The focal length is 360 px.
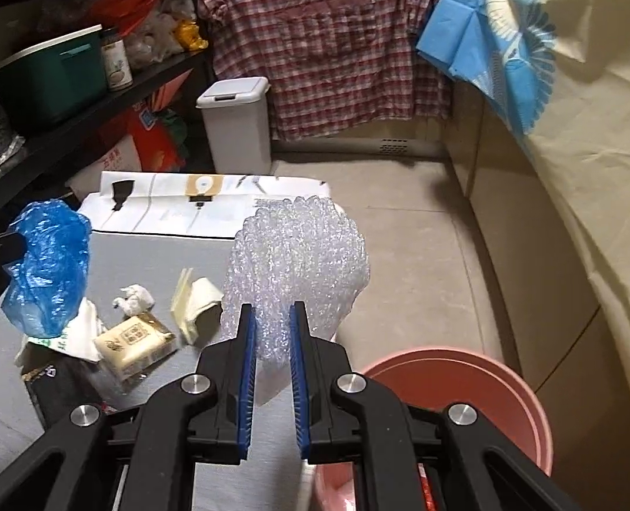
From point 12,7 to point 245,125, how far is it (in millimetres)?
810

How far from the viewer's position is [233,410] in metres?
0.073

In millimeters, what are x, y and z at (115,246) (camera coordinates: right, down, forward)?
(-294, -10, 479)

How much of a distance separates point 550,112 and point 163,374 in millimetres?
526

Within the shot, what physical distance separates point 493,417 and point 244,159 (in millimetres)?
989

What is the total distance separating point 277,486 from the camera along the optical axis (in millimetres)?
240

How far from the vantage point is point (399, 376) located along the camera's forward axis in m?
0.390

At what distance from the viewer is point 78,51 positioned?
0.499 meters

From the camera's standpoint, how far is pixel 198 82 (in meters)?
1.098

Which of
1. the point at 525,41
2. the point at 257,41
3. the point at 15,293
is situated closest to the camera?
the point at 15,293

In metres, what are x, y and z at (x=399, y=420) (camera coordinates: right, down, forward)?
(0.018, 0.034, 0.069)

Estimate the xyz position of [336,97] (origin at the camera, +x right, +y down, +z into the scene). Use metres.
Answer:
(0.082, -0.521, 1.118)

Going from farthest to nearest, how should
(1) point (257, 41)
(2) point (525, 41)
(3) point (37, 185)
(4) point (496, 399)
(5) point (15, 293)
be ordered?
1. (1) point (257, 41)
2. (3) point (37, 185)
3. (2) point (525, 41)
4. (4) point (496, 399)
5. (5) point (15, 293)

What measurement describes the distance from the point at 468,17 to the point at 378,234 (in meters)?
0.606

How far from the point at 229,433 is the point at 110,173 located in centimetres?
64.6

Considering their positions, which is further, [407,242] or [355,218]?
[355,218]

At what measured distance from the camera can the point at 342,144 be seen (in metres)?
1.283

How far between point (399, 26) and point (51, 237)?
1.109 m

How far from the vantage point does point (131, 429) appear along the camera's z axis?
66mm

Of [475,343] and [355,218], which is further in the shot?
[355,218]

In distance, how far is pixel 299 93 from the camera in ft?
3.659

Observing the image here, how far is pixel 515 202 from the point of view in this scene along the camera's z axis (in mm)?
611

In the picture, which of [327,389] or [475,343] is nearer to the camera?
[327,389]
